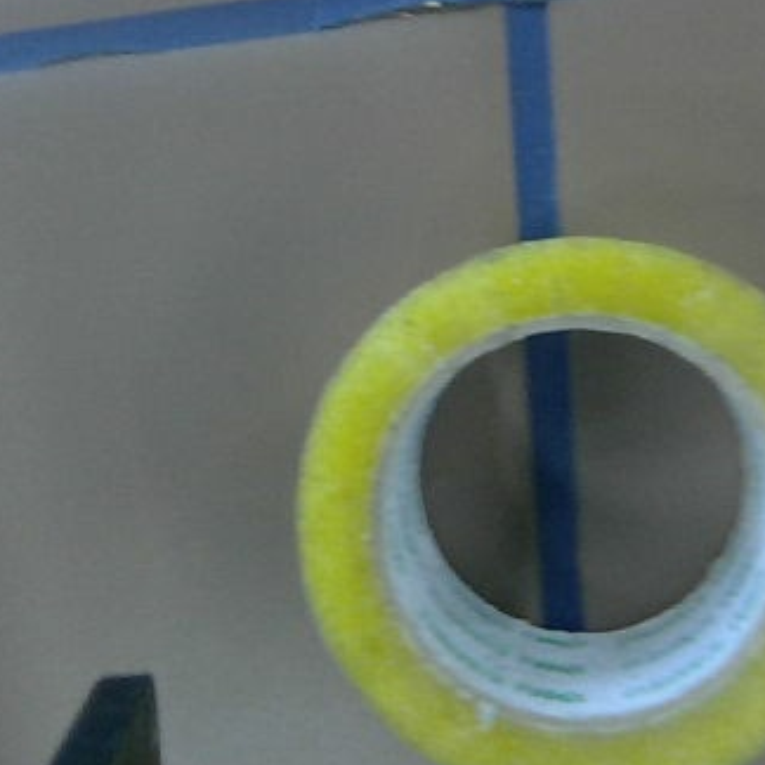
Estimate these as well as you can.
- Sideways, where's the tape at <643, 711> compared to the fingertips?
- Right: 34 mm.
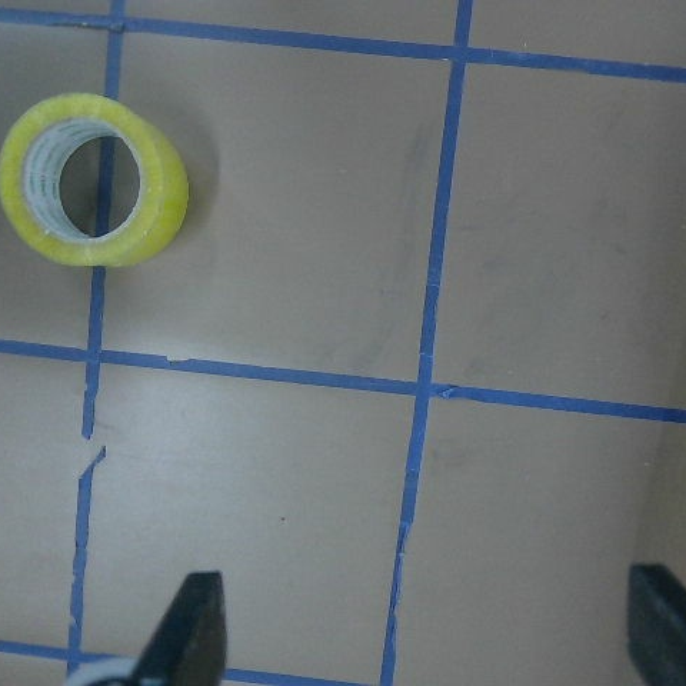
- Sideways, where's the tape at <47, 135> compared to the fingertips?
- Left: 225 mm.
